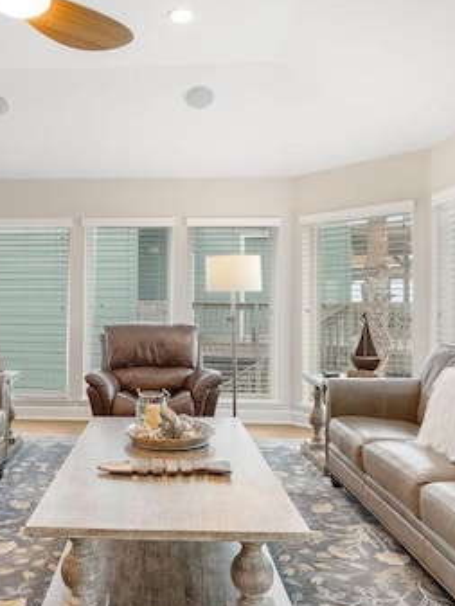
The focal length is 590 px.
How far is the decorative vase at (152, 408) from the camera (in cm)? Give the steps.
Opposite edges: (151, 390), (151, 431)
Real size ≈ 20.3 cm
Size in the image = 431 - 390 = 41 px
Distance from the camera = focal length * real size / size in the image = 590 * 20.3 / 41 = 292.1 cm
